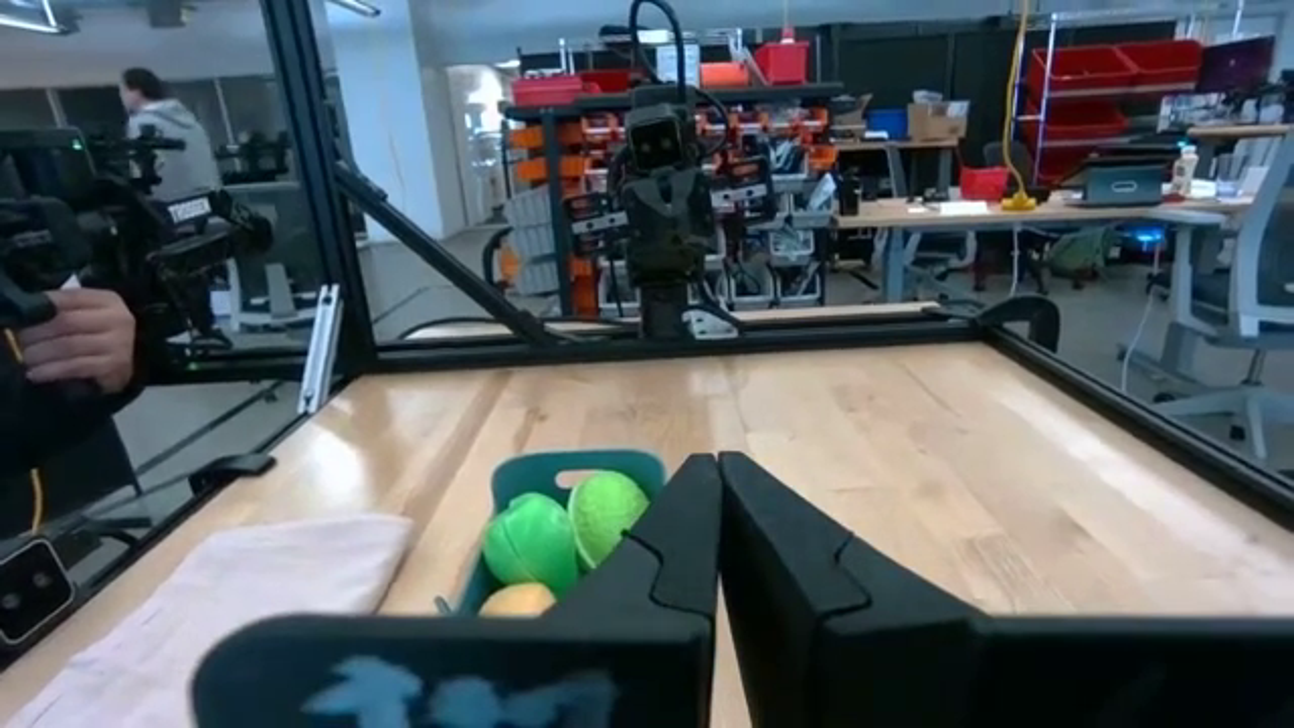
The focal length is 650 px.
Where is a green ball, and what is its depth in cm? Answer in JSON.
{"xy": [528, 547], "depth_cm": 32.8}
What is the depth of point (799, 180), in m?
1.995
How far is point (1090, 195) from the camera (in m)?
2.152
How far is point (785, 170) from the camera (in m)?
2.007
